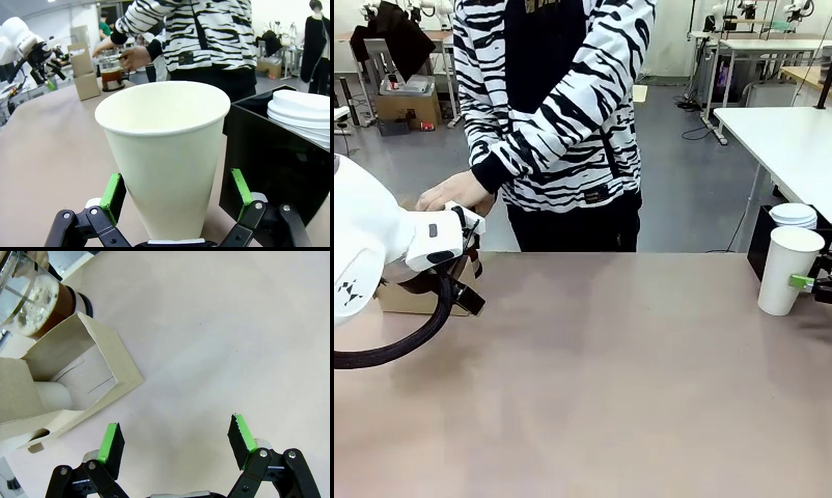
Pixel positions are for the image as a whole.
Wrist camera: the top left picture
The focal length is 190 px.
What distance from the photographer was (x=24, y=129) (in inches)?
20.17

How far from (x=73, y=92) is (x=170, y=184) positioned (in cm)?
85.0

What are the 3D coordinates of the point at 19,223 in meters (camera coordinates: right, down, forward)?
(-0.231, 0.152, 0.201)

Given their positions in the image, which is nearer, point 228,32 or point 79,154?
point 79,154

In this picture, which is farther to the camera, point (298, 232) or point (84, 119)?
point (84, 119)

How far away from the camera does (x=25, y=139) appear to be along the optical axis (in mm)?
447

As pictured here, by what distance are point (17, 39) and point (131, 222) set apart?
66.5 cm

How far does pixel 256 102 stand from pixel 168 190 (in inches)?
5.12

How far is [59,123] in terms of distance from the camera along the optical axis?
0.514 meters

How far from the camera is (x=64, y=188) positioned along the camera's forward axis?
27.4 centimetres

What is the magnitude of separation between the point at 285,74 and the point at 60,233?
5.035m

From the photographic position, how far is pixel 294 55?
3752 mm

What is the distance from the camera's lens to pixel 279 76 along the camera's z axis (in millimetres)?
3935

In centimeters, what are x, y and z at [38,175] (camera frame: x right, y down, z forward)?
(-25.3, 9.6, 30.6)

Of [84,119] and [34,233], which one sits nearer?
[34,233]

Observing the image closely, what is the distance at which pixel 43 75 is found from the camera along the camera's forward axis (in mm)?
525

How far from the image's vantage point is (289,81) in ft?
12.120
